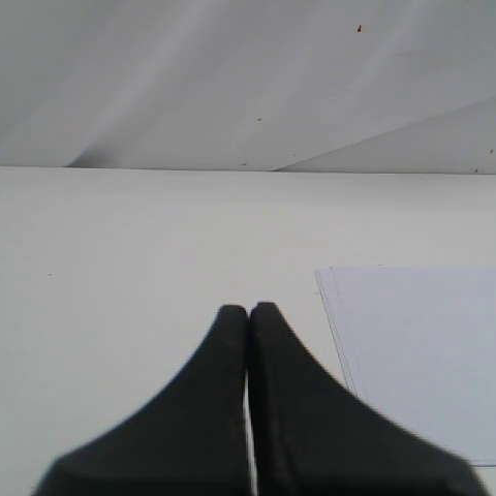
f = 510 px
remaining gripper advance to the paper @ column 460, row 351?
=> 246 mm
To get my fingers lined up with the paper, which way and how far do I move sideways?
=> right by 171 mm
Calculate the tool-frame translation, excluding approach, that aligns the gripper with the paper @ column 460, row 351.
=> right by 171 mm, down by 166 mm
